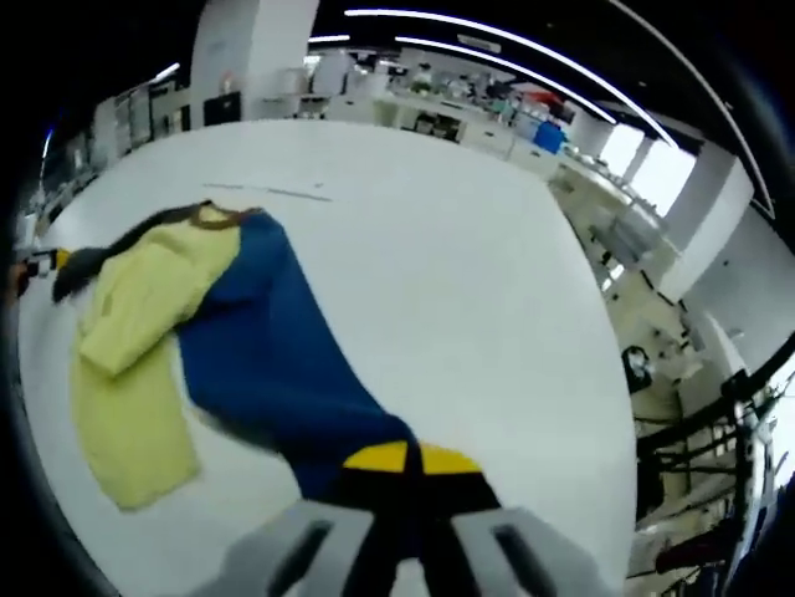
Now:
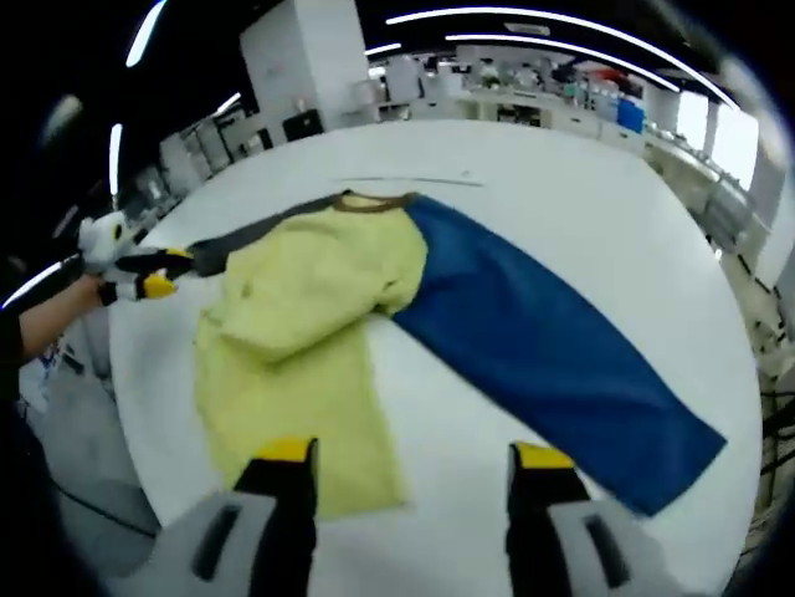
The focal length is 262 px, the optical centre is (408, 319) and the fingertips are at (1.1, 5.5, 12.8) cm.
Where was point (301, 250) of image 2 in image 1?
[151, 265]
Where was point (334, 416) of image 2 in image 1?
[150, 422]
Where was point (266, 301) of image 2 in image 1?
[115, 318]
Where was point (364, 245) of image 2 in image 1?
[193, 264]
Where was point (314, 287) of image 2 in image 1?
[146, 308]
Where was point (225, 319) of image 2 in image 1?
[87, 332]
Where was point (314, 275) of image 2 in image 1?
[149, 296]
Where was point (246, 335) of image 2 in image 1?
[93, 353]
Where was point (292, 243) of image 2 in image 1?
[147, 256]
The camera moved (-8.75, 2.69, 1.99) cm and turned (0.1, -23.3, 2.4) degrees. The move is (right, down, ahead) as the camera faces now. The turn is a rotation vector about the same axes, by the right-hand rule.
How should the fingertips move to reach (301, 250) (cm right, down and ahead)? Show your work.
Same point in image 1: (151, 265)
Lens distortion: too large to triangulate
Estimated depth: about 26.6 cm
Right of the camera: about -11.9 cm
Down from the camera: about -7.6 cm
Offset = (right, down, depth) - fingertips = (-11.9, -7.6, 26.6) - (1.1, 5.5, 12.8) = (-13.0, -13.1, 13.8) cm
Is that point where the fingertips would close? no
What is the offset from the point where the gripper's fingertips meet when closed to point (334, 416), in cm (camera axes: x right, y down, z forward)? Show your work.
Same point in image 1: (150, 422)
Lens distortion: too large to triangulate
Estimated depth: about 15.4 cm
Right of the camera: about -4.7 cm
Down from the camera: about 6.2 cm
Offset = (right, down, depth) - fingertips = (-4.7, 6.2, 15.4) - (1.1, 5.5, 12.8) = (-5.8, 0.7, 2.6) cm
Is that point where the fingertips would close? no
